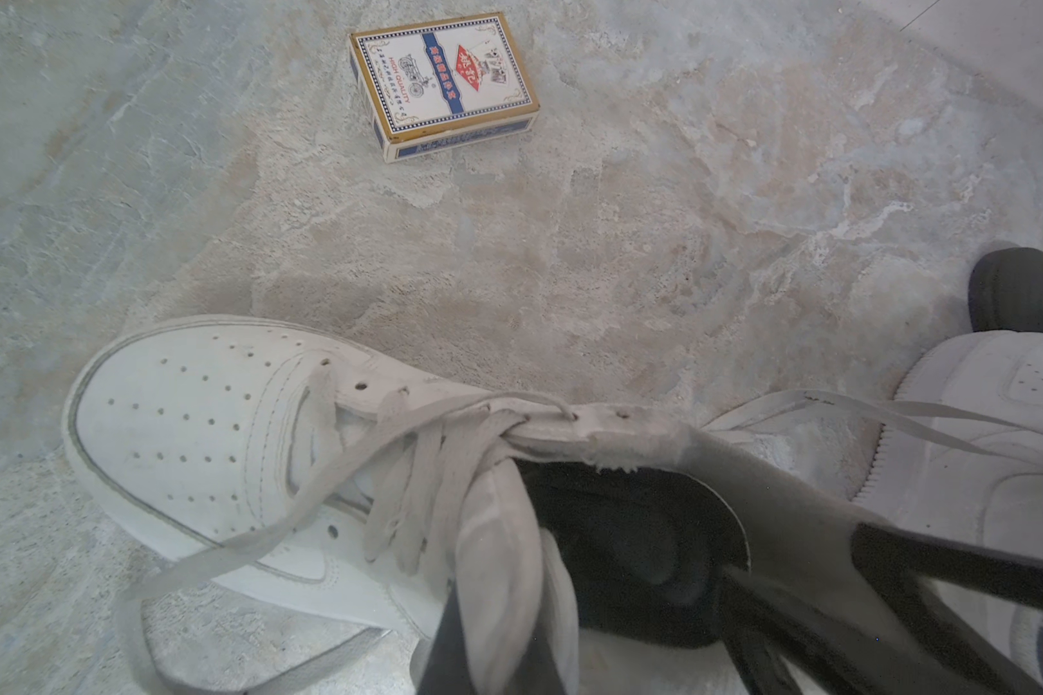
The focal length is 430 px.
What is the length of the playing-card box at its widest or tallest, whichever is longer, in m? Roughly is fine. Reply in plain English.
0.09 metres.
